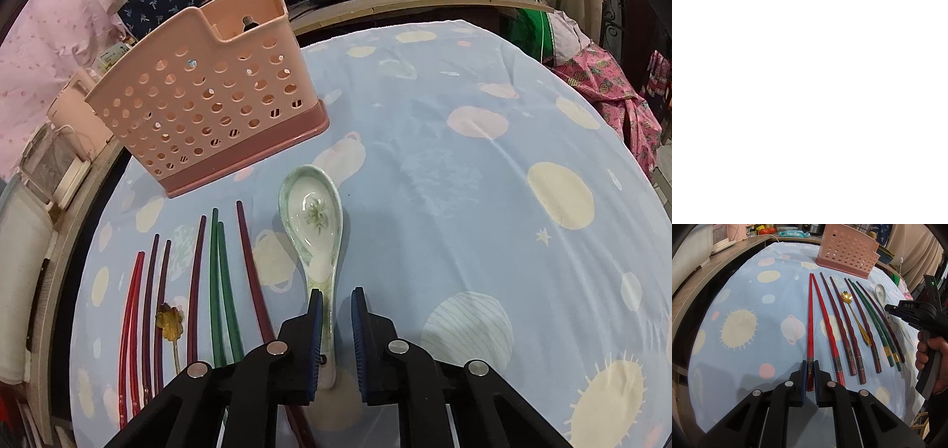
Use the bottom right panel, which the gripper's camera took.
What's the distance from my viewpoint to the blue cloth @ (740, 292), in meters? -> The blue cloth @ (740, 292) sits 0.16 m from the camera.
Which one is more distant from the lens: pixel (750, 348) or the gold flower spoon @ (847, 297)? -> Between pixel (750, 348) and the gold flower spoon @ (847, 297), the object deeper in the scene is the gold flower spoon @ (847, 297).
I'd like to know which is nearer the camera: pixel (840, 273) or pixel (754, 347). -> Of the two, pixel (840, 273) and pixel (754, 347), the one nearest the camera is pixel (754, 347).
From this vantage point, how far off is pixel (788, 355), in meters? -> Pixel (788, 355) appears at a camera distance of 0.13 m.
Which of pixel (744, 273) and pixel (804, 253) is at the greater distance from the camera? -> Of pixel (744, 273) and pixel (804, 253), the one sitting further away is pixel (804, 253).
